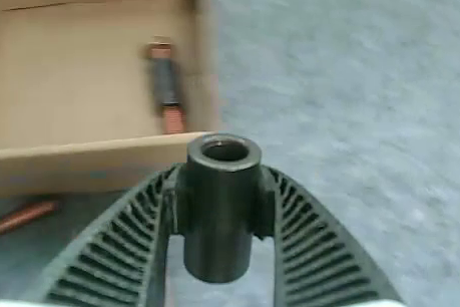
The black cylindrical sleeve at x=219, y=207 is roughly 1.7cm across.
In this image, the depth of the black cylindrical sleeve at x=219, y=207 is roughly 11.0cm.
Tip to tip, the black cylindrical sleeve at x=219, y=207 measures about 3.8cm.
